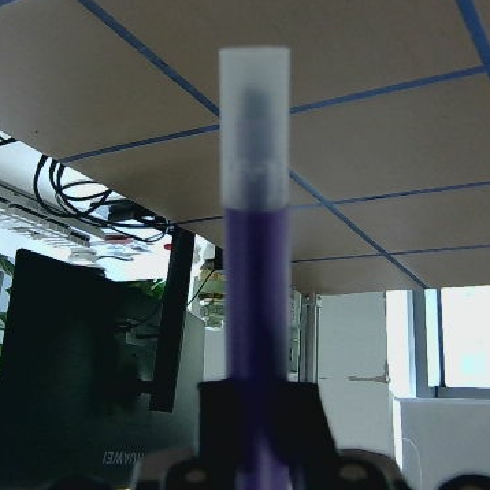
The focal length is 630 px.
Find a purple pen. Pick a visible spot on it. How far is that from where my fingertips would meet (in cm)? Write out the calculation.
Where the fingertips would meet: at (264, 414), depth ≈ 16.0 cm
Purple pen: at (253, 70), depth ≈ 14.1 cm
Ahead = object depth − fingertip depth = 14.1 − 16.0 = -1.9 cm
Right of the fingertips ≈ -0.4 cm
Down from the fingertips ≈ -8.4 cm
Distance = √(ahead² + right² + down²) = √((-1.9)² + (-0.4)² + (-8.4)²) = 8.6 cm
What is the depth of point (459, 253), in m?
0.971
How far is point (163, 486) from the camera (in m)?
0.113
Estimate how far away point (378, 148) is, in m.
0.656
